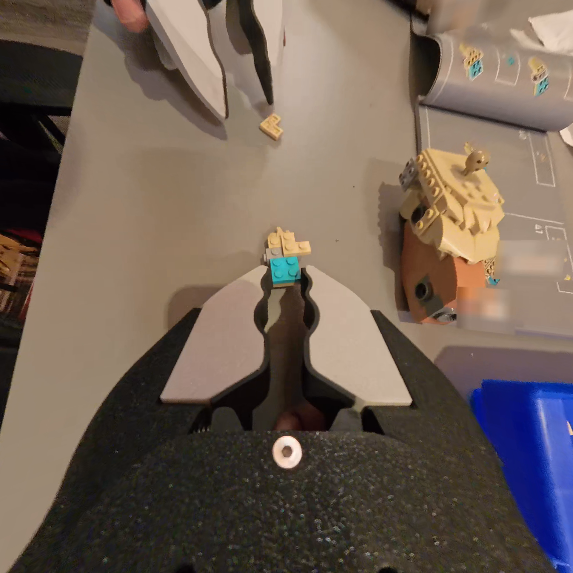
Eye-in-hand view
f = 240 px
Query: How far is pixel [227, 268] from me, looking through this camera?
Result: ~6.0 in
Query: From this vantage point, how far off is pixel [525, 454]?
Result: ~4.1 in
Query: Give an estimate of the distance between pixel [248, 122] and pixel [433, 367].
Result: ~7.9 in
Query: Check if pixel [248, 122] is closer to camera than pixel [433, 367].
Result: no
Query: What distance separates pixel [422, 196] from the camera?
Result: ~6.2 in
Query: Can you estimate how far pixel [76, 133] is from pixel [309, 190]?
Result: ~6.4 in
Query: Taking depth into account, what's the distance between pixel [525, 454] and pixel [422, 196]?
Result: ~5.6 in
